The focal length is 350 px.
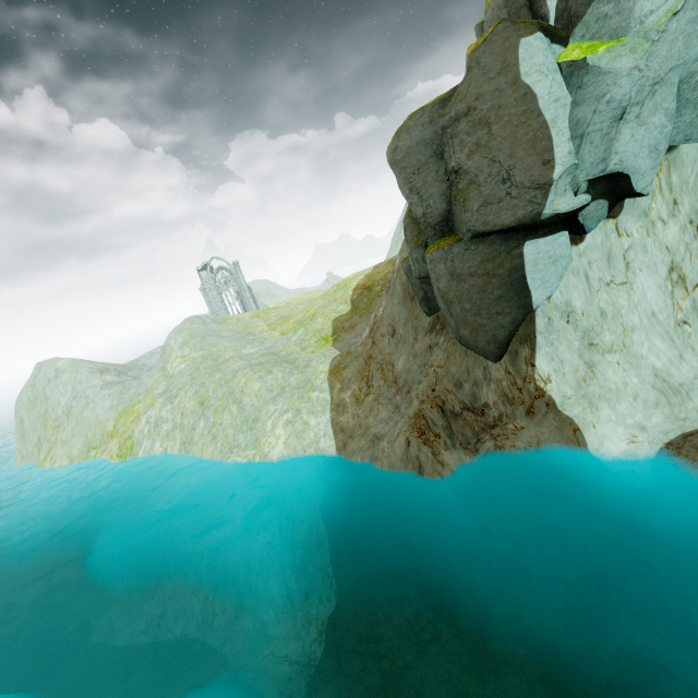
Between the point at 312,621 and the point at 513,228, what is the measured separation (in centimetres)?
1744

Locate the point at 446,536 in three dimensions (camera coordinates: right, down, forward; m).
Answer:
(3.74, 7.16, 13.36)

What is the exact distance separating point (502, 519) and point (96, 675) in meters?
20.8

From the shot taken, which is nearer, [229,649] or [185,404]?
[229,649]

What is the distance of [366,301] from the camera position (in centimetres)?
2834

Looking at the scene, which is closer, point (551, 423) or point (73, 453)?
point (551, 423)

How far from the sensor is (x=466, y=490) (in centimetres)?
1341

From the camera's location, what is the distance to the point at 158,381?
31391mm

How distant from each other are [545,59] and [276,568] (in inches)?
863

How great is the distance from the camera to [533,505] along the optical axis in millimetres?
12352

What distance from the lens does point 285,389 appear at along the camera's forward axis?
21984mm

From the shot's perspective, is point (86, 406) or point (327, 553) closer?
point (327, 553)

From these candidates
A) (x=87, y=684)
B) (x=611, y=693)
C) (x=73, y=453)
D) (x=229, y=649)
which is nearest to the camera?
(x=611, y=693)

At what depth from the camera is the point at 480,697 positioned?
435 inches

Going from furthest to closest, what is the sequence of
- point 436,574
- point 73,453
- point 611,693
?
point 73,453, point 436,574, point 611,693

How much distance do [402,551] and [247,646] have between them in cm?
752

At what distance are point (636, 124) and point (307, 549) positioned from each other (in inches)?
781

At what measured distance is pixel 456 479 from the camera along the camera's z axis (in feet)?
44.3

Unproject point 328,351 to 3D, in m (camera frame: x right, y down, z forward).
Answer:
(-1.37, 0.18, 23.64)

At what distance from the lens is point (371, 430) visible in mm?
17000

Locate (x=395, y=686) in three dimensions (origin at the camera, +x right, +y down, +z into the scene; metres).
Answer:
(1.64, 11.96, 12.37)

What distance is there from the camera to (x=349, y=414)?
1880cm

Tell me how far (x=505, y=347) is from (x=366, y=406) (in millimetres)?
7477
